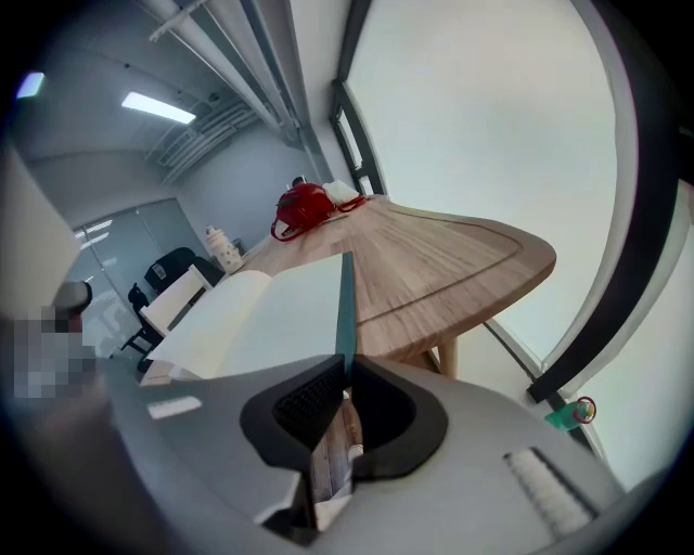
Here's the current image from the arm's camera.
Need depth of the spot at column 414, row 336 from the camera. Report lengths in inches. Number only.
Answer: 4.4
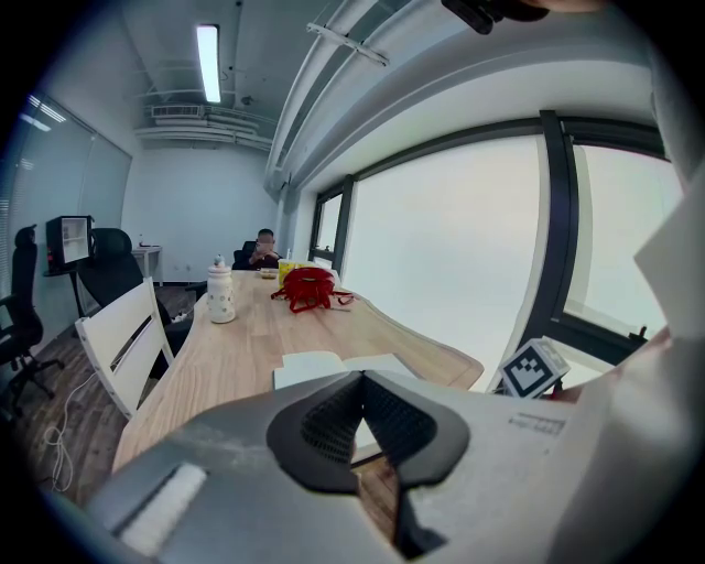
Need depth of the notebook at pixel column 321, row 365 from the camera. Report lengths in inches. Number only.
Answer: 12.9
